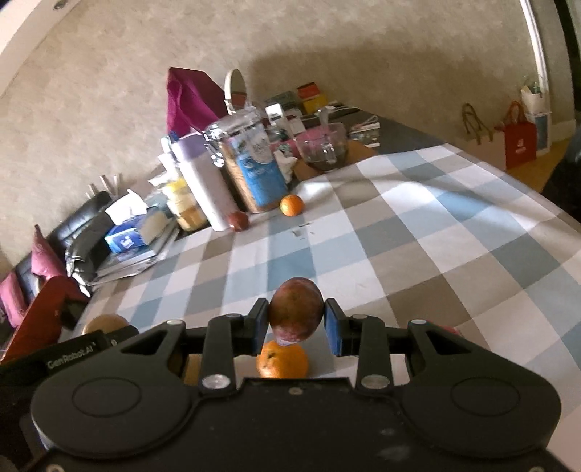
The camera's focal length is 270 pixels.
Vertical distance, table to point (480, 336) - 0.0 cm
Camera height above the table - 20.6 cm
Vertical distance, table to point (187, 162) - 14.6 cm
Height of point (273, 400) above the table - 15.4 cm
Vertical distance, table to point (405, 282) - 0.0 cm
